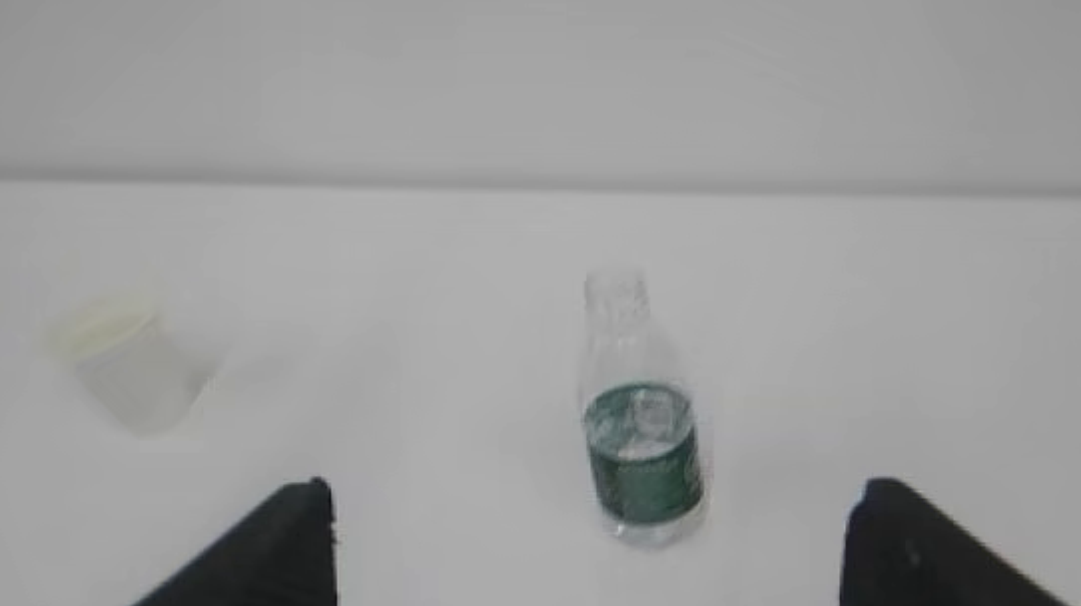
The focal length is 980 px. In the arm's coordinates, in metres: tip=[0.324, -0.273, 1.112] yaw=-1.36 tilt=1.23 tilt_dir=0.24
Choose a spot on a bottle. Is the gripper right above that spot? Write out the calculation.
Bottle: pixel (633, 389)
Going straight down, the gripper lands: below the image
Offset right in the image: about 0.013 m
Offset up in the image: about 0.246 m
Image right, in the arm's axes = (cos(yaw), sin(yaw)) = (cos(-1.36), sin(-1.36)) = (0.209, -0.978)
Image up, in the arm's axes = (-sin(yaw), cos(yaw)) = (0.978, 0.209)
Move = offset right * image right + offset up * image up = 0.013 * (0.209, -0.978) + 0.246 * (0.978, 0.209) = (0.243, 0.039) m
Target = tip + move = (0.324, -0.273) + (0.243, 0.039) = (0.567, -0.234) m
Distance to move = sqrt(0.243^2 + 0.039^2) = 0.246 m
Lined up (within 0.02 m)? 0.246 >= 0.02, so no
